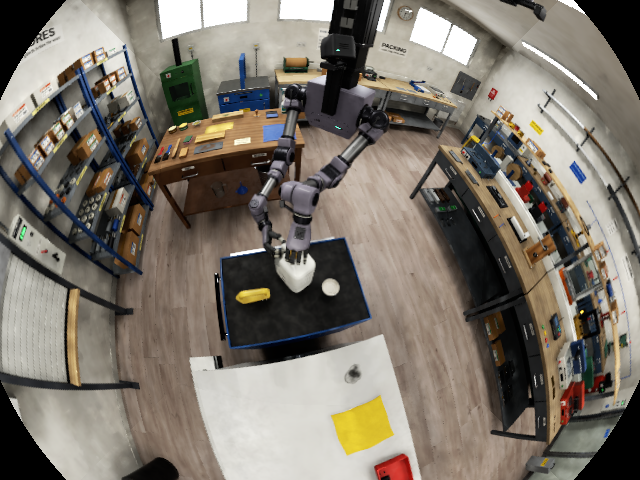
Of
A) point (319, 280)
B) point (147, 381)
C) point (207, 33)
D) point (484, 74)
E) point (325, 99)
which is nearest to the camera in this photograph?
point (325, 99)

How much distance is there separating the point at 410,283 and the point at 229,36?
410.3 cm

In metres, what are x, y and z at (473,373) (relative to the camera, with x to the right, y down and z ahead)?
(1.684, 1.464, 1.541)

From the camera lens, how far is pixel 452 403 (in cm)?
138.0

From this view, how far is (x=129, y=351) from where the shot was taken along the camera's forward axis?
1257 millimetres

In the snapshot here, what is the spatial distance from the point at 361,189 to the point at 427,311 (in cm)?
163.8

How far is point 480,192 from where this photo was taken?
1.56 m

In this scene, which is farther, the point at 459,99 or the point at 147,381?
the point at 459,99

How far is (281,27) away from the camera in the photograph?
1.93 meters

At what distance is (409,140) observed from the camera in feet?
11.26

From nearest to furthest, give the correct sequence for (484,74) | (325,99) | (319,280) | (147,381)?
1. (325,99)
2. (319,280)
3. (147,381)
4. (484,74)

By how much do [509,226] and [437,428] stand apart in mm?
2093

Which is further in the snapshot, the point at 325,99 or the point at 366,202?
the point at 366,202

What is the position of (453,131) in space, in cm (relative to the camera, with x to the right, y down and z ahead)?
(348.4, -283.1, 421.1)

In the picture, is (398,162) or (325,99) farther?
(398,162)

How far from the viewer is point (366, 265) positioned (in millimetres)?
2057

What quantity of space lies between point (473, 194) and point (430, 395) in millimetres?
1973

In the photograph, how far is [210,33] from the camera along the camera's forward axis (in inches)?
65.82

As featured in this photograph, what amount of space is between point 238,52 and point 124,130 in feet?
6.53

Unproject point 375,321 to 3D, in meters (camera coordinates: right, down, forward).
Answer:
(0.509, 0.747, 1.785)

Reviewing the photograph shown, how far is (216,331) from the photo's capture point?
1564 millimetres

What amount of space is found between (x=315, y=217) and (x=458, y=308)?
192.3 cm

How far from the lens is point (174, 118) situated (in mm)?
2327
